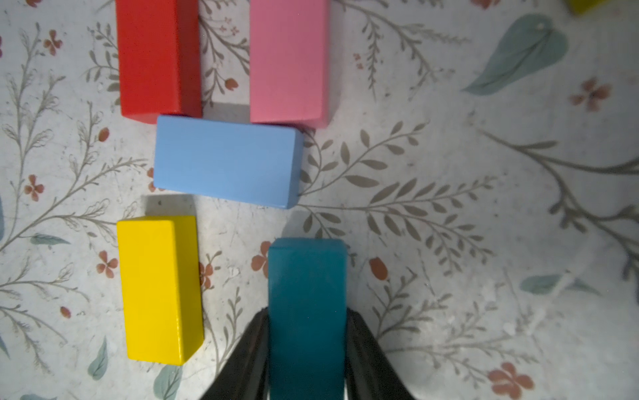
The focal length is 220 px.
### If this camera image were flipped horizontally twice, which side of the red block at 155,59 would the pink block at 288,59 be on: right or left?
right

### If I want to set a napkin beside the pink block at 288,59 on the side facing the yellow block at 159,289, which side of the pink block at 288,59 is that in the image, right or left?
left

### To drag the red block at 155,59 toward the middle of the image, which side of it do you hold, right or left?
right

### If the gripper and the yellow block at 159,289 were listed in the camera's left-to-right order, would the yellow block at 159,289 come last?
no

